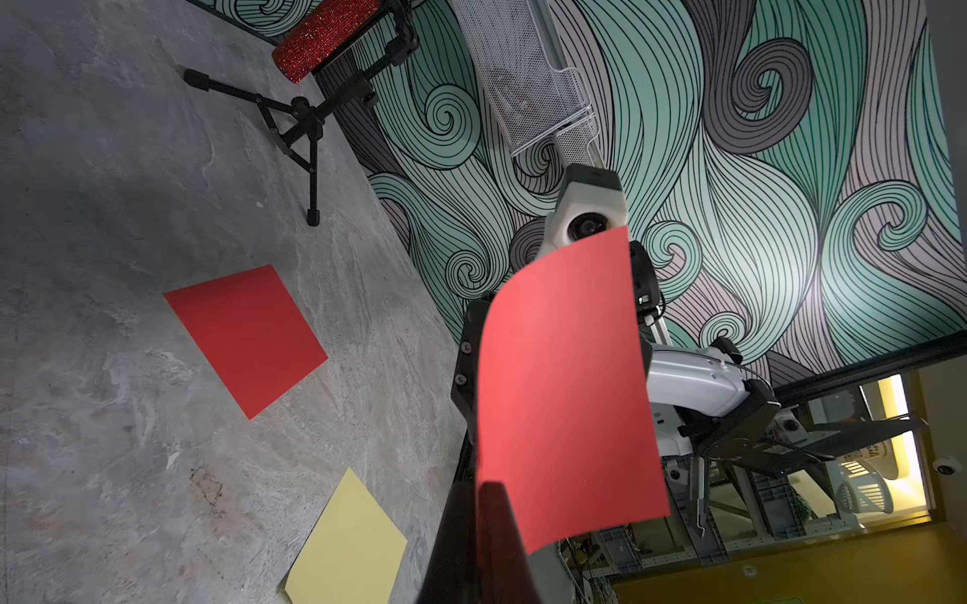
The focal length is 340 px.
Question: Find the true width of the red paper @ (239, 315). Tell me briefly.
Answer: It's about 4.3 inches across.

